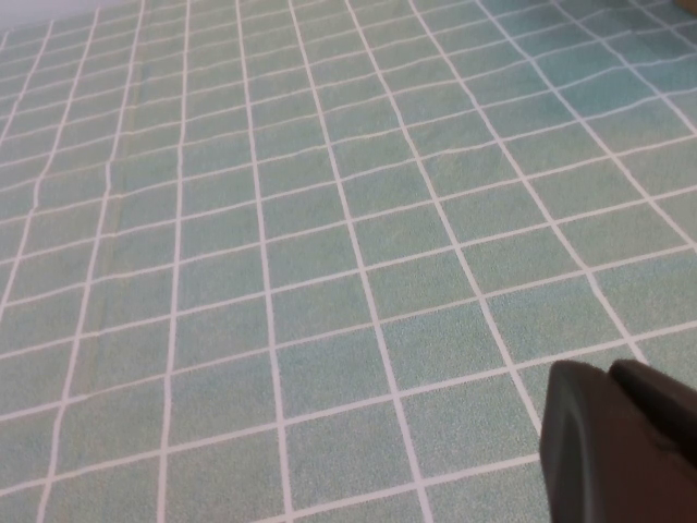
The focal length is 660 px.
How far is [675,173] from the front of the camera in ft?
1.079

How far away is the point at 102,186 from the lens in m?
0.425

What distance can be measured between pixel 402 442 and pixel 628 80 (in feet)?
0.907

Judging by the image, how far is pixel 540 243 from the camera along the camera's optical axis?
313mm

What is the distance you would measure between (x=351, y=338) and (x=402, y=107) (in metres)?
0.195

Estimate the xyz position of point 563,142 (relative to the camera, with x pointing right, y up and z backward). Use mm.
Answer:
(121, 71, -366)

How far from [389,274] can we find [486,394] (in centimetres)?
8.3

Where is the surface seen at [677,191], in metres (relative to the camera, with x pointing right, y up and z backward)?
(0.160, 0.038, -0.319)

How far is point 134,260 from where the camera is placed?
1.190 ft

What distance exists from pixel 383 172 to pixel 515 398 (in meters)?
0.170

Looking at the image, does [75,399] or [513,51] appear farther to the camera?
[513,51]

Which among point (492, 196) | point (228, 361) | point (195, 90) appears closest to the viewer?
point (228, 361)

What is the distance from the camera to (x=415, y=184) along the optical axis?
1.197 ft

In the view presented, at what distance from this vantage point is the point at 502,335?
27.7 centimetres

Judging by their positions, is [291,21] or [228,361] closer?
[228,361]

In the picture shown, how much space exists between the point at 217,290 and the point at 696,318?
216mm

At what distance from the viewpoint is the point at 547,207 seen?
33.0 cm

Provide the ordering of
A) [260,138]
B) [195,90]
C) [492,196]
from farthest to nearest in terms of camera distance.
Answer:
[195,90] → [260,138] → [492,196]

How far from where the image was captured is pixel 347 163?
0.392 m

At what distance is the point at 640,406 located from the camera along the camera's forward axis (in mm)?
94

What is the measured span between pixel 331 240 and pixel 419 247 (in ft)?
0.156

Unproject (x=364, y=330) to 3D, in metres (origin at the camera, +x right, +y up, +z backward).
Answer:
(0.009, -0.027, -0.294)

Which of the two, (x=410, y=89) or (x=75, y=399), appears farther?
(x=410, y=89)
